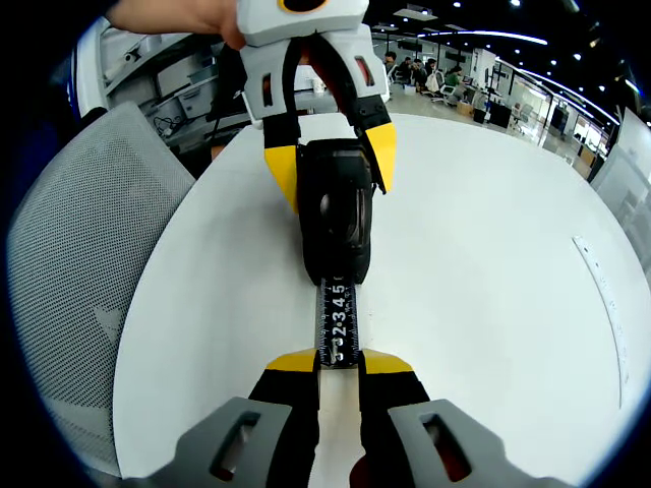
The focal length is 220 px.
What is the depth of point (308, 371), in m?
0.080
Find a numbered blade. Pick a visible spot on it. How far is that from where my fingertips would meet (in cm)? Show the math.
Where the fingertips would meet: at (340, 348), depth ≈ 12.5 cm
Numbered blade: at (338, 305), depth ≈ 12.8 cm
Forward = object depth - fingertip depth = 12.8 - 12.5 = 0.3 cm
Right of the fingertips ≈ -0.1 cm
Down from the fingertips ≈ -2.8 cm
Distance = √(forward² + right² + down²) = √(0.3² + (-0.1)² + (-2.8)²) = 2.8 cm
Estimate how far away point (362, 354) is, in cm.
10.0
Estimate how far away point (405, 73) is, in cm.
398.9
